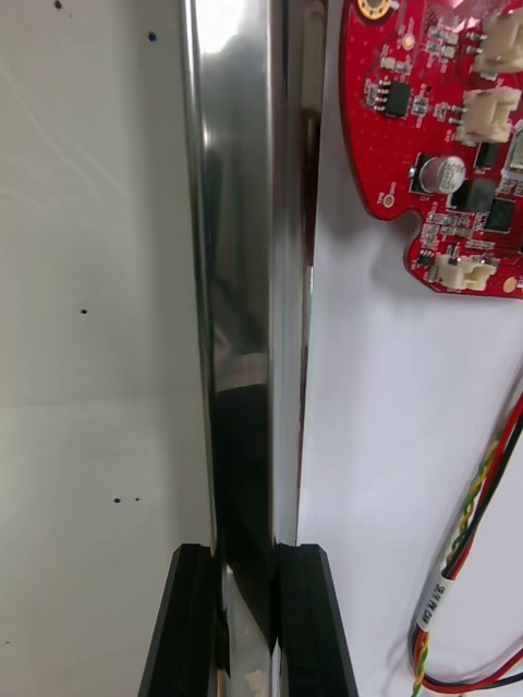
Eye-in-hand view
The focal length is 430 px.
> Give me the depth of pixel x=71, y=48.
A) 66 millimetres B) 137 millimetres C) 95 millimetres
C) 95 millimetres
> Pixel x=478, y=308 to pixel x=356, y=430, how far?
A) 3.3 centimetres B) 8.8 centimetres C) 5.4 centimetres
C) 5.4 centimetres
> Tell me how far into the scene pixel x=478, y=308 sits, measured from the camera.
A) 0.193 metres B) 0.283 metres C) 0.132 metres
C) 0.132 metres
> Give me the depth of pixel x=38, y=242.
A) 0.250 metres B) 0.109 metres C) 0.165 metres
B) 0.109 metres
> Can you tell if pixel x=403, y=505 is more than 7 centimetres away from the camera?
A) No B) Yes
B) Yes
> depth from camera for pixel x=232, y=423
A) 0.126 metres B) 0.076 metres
B) 0.076 metres
